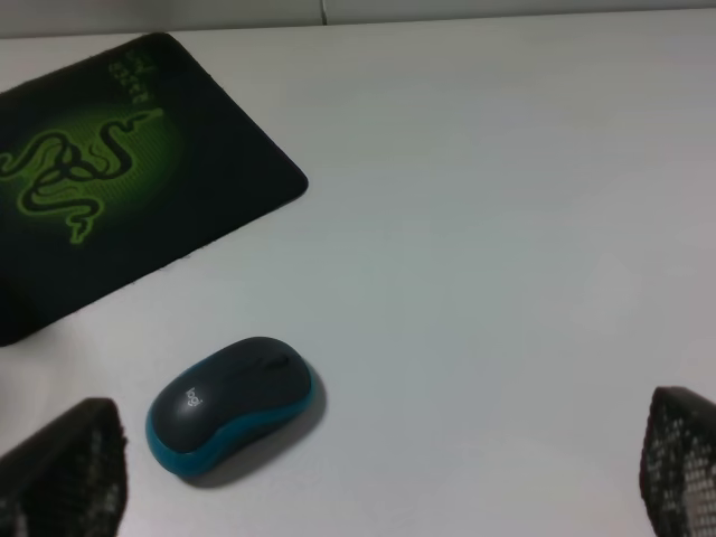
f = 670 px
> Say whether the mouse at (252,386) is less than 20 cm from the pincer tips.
No.
